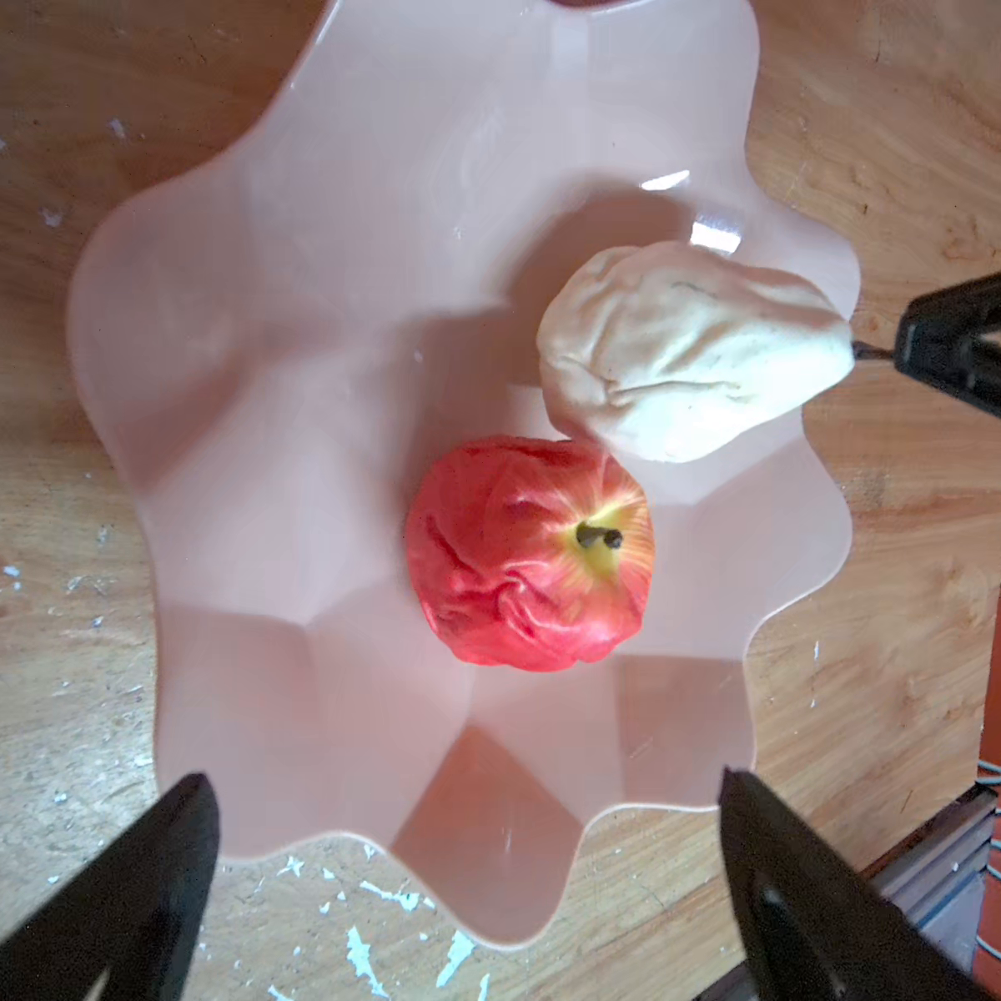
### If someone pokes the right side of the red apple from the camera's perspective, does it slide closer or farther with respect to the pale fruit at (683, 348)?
farther

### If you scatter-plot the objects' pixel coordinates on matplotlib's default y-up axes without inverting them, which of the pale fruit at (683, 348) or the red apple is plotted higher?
the red apple

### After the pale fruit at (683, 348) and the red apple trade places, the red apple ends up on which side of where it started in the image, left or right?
right

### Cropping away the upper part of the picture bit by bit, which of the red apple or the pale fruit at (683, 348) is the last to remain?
the red apple

